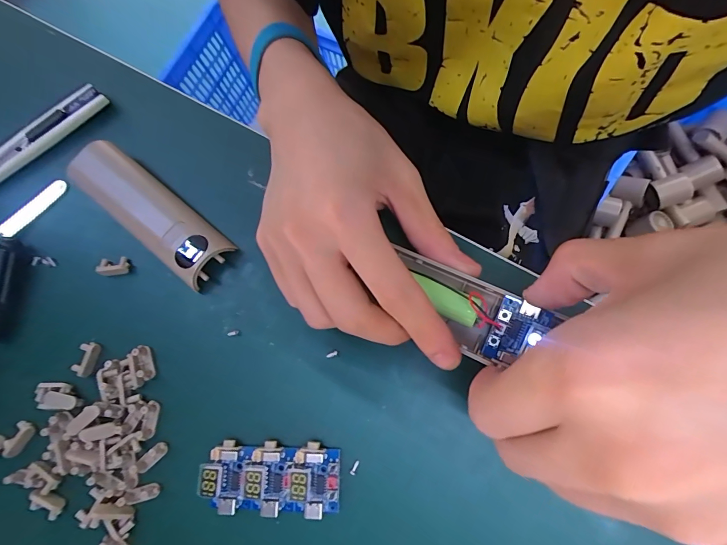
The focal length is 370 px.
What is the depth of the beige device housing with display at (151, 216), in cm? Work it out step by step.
Edge pixels: (86, 144), (221, 263)
Real size ≈ 10.5 cm
Size in the image = sqrt((221 - 86)^2 + (263 - 144)^2) = 180 px
Depth = focal length * real size / size in the image = 370 * 10.5 / 180 = 21.6 cm
